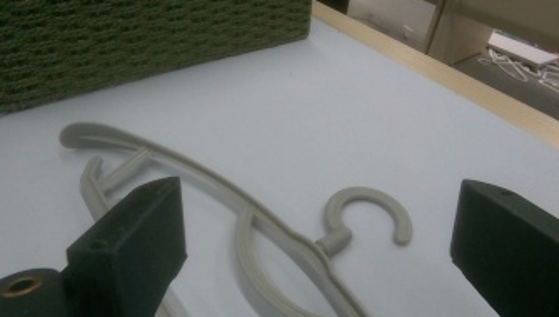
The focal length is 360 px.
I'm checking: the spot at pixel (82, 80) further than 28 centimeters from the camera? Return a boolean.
True
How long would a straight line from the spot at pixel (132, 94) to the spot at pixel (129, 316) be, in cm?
About 34.6 centimeters.
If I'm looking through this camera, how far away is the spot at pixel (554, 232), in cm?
About 7.0 centimeters.
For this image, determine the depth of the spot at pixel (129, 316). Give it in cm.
About 6.9 centimeters.
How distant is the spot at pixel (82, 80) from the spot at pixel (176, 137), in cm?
About 12.3 centimeters.
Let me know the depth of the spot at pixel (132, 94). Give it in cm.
About 37.7 centimeters.
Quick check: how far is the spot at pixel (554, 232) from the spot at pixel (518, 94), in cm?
About 208.0 centimeters.
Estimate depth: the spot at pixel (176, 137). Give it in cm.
About 32.9 centimeters.
